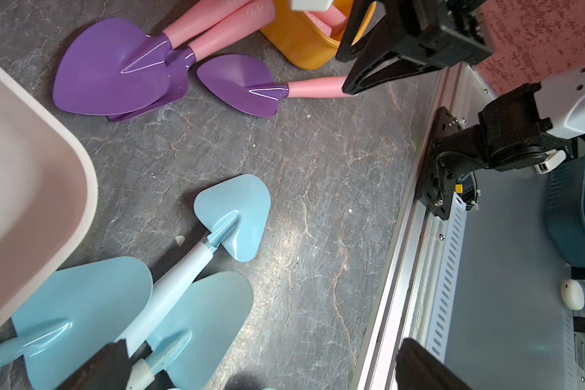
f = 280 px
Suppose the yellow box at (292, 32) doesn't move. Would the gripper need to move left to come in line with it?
No.
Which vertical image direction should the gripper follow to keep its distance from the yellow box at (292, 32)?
Down.
